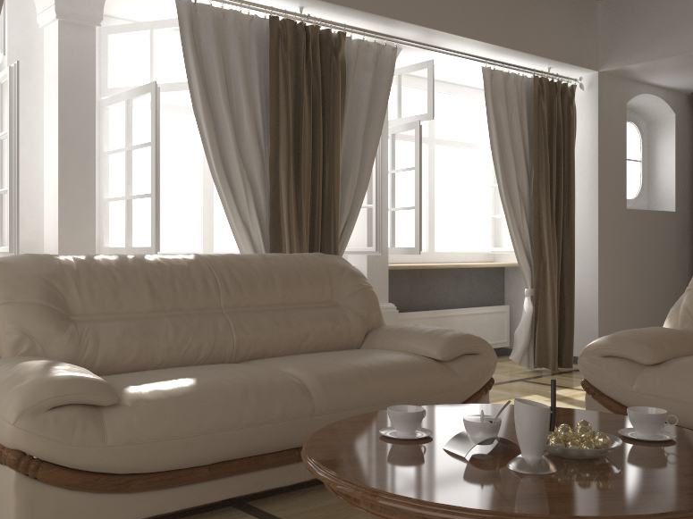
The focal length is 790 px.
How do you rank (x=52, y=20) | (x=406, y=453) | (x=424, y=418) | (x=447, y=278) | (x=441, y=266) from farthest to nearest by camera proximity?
(x=447, y=278) > (x=441, y=266) > (x=52, y=20) > (x=424, y=418) > (x=406, y=453)

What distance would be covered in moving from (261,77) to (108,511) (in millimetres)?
2659

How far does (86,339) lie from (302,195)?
1.84 m

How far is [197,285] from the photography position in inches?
128

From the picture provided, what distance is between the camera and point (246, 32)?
4284 millimetres

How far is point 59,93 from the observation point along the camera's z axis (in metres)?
3.97

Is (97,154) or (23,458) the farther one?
(97,154)

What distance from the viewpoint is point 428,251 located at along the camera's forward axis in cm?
645

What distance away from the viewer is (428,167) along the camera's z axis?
644 centimetres

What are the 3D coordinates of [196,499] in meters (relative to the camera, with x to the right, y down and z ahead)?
(-0.49, 0.78, 2.57)

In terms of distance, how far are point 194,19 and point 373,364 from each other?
2127 mm

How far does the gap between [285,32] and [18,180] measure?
5.41 feet

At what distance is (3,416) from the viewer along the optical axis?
219 centimetres

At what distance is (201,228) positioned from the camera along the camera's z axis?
5.07 metres

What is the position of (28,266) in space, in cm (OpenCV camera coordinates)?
(-117, 3, 289)

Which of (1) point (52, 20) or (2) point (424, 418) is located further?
(1) point (52, 20)

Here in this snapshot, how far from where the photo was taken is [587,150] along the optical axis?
6293 mm

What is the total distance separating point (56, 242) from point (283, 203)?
120cm

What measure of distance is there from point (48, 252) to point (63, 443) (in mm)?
2071

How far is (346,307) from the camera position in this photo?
3.69 metres

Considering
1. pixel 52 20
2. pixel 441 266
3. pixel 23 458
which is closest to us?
pixel 23 458

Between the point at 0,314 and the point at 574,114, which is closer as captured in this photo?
the point at 0,314

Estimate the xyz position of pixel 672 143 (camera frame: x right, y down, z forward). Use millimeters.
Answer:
(2859, -1020, 7033)
